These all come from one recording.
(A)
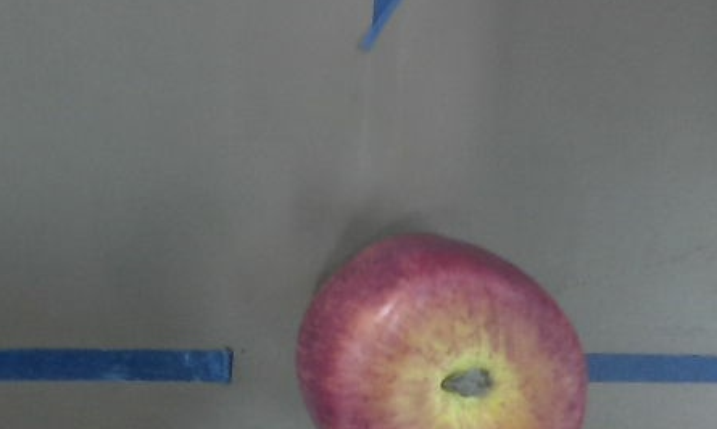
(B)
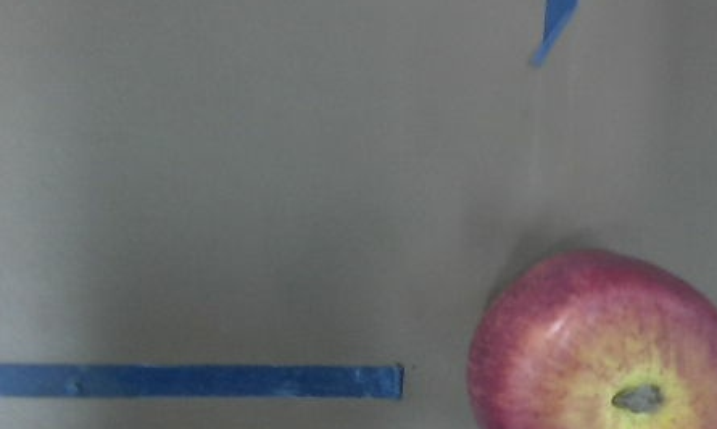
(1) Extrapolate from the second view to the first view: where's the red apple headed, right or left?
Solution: left
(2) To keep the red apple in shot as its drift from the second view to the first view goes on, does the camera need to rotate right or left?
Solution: left
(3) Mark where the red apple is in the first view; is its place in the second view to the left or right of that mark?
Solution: right
